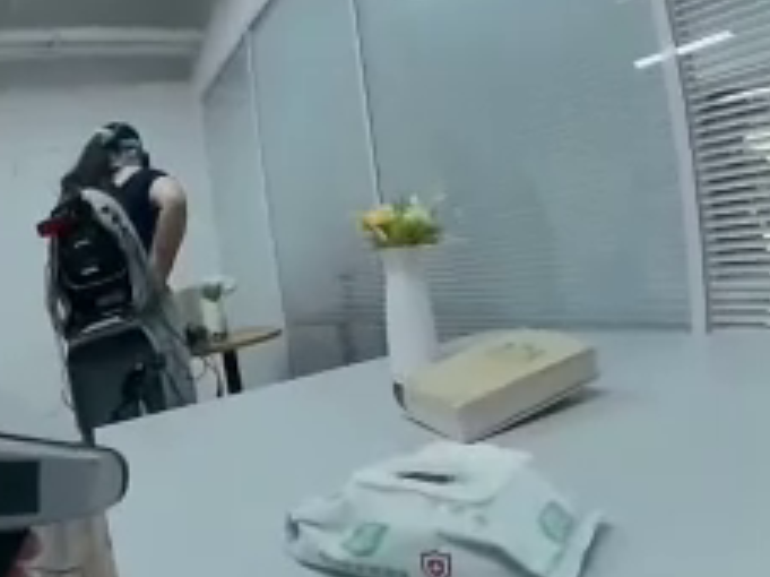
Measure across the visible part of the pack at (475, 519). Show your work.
Physical span ≈ 19.3 cm
Edges: (306, 499), (595, 534)
Span in pixels = √((595 - 306)² + (534 - 499)²) = 291 px
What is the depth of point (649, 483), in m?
0.383
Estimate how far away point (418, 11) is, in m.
1.469
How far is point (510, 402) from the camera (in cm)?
56.1
